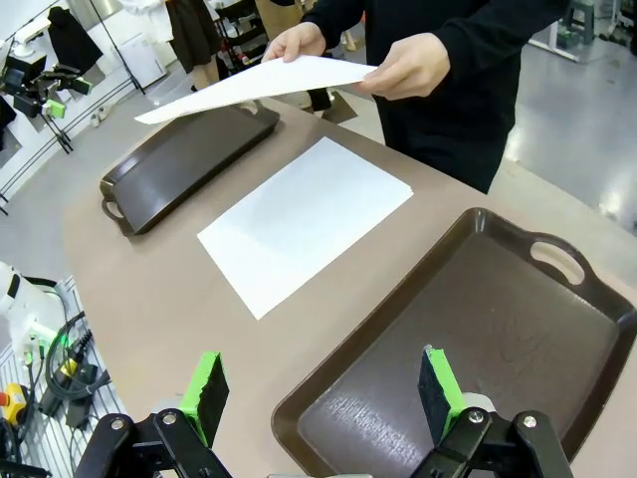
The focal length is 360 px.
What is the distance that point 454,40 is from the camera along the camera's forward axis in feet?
1.30

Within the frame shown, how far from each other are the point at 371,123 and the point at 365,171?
162.5cm

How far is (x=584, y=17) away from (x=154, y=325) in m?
4.02

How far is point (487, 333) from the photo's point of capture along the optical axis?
0.38 metres

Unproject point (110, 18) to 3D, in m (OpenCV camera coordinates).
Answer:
(-2.332, -2.571, 2.880)

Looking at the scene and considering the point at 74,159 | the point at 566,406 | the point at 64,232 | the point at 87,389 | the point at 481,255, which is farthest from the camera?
the point at 74,159

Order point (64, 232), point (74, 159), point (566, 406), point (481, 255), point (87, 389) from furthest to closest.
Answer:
point (74, 159) → point (64, 232) → point (87, 389) → point (481, 255) → point (566, 406)

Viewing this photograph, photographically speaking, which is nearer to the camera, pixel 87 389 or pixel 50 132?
pixel 87 389

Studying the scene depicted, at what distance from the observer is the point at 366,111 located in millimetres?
2153

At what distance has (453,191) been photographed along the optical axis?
0.52m

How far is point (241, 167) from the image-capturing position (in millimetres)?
669

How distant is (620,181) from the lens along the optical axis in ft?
4.50

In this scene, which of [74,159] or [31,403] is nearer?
[31,403]

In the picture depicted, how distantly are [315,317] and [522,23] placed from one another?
50.7cm

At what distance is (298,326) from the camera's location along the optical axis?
0.45m

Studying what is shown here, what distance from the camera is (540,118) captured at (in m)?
1.75

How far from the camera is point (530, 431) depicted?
0.08 m

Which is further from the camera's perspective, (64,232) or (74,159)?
(74,159)

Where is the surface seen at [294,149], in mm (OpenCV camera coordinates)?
(-52, -190, 659)

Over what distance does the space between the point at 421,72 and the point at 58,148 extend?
4.53 m

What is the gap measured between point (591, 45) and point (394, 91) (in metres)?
3.33

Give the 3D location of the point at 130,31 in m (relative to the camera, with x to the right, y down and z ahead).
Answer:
(-2.164, -2.488, 3.126)

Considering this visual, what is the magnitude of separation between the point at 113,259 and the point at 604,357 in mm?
804
